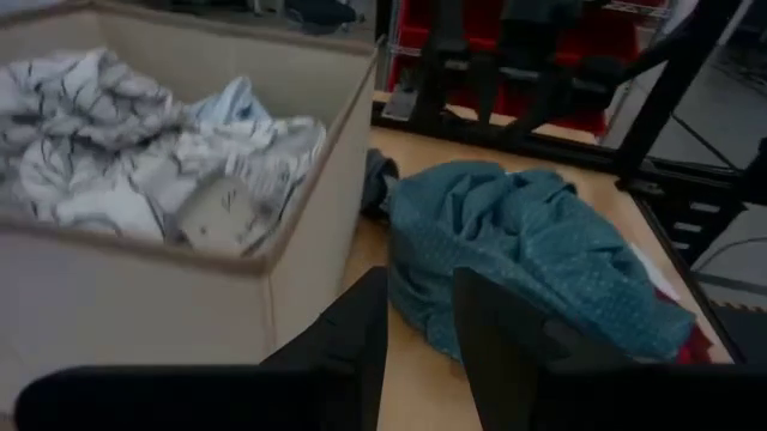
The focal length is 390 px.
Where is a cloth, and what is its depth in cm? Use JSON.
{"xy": [499, 223], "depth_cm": 36.8}
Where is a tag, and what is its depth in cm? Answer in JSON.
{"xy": [398, 109], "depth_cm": 72.6}
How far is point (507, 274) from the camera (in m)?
0.296
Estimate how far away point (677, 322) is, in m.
0.333
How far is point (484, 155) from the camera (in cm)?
67.0
